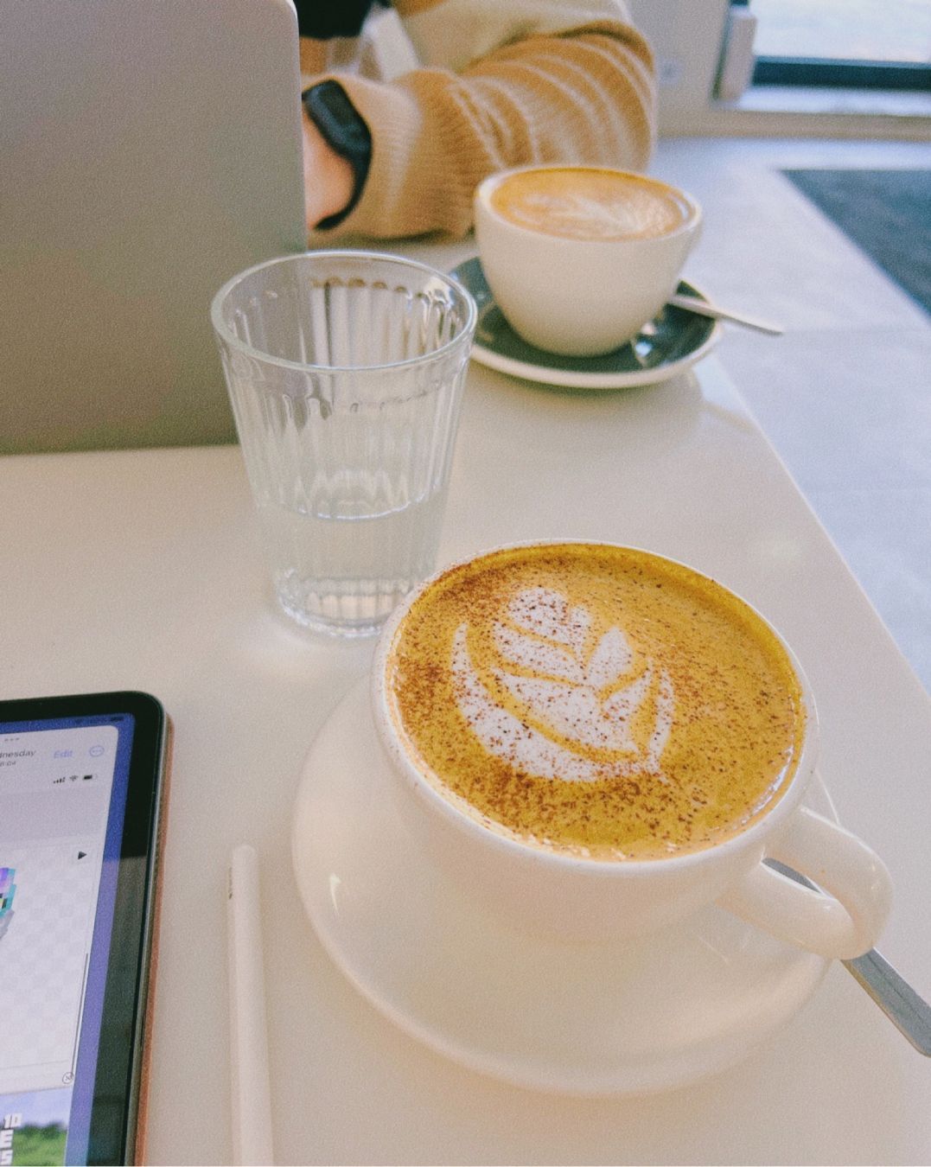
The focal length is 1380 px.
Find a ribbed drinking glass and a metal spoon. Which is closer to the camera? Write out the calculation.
Ribbed drinking glass: pixel (344, 423), depth: about 44.8 cm
Metal spoon: pixel (723, 314), depth: about 60.7 cm
Comparison: 44.8 < 60.7
Closer to the camera: ribbed drinking glass
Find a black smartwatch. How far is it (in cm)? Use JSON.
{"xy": [341, 136], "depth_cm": 67.2}
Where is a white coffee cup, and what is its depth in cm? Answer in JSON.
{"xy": [651, 880], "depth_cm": 34.9}
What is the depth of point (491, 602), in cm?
41.5
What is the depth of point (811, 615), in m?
0.48
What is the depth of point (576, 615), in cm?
41.3
